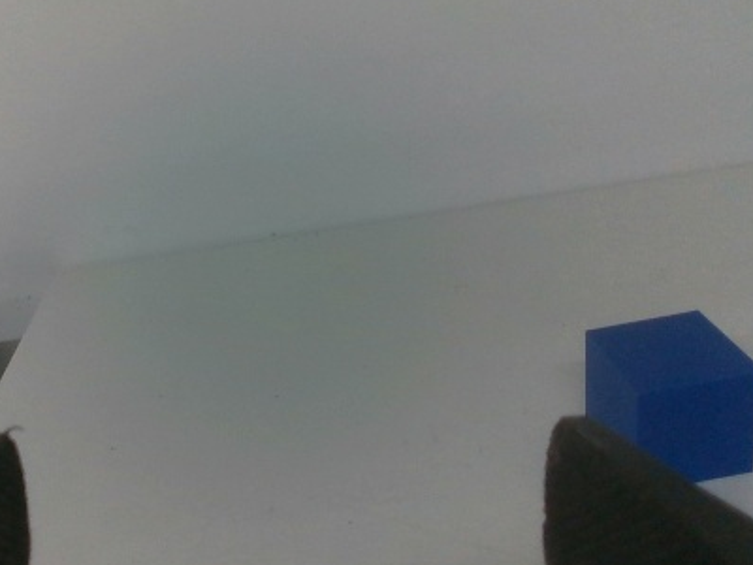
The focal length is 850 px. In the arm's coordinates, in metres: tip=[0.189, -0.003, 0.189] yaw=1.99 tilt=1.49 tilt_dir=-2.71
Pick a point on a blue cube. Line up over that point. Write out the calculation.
Blue cube: pixel (674, 392)
Going straight down, the gripper lands: below the image
Gap right in the image ≈ 0.139 m
Gap up in the image ≈ 0.181 m
Image right, in the arm's axes = (cos(yaw), sin(yaw)) = (cos(1.99), sin(1.99)) = (-0.407, 0.913)
Image up, in the arm's axes = (-sin(yaw), cos(yaw)) = (-0.913, -0.407)
Move = gap right × image right + gap up × image up = 0.139 × (-0.407, 0.913) + 0.181 × (-0.913, -0.407) = (-0.222, 0.053) m
Target = tip + move = (0.189, -0.003) + (-0.222, 0.053) = (-0.033, 0.050) m
Distance to move = √((-0.222)² + 0.053²) = 0.228 m
Lined up already (within 0.02 m)? 0.228 ≥ 0.02, so no
